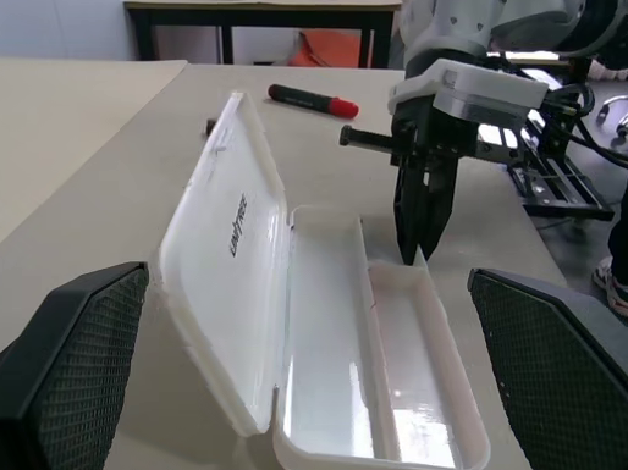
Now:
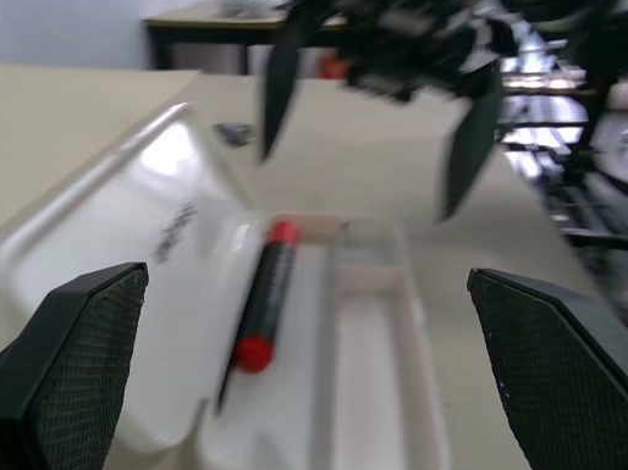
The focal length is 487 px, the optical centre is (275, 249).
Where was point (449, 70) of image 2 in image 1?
moved
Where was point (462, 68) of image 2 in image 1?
moved
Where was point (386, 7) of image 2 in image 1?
moved
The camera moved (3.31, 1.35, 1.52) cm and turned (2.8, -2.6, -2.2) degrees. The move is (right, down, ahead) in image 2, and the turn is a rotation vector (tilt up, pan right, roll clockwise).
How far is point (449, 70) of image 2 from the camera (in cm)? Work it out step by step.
Match in image 1: it moved, so can't triangulate
Depth by eye: about 22.3 cm
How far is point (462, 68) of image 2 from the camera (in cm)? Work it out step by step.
Match in image 1: it moved, so can't triangulate
Depth by eye: about 22.2 cm
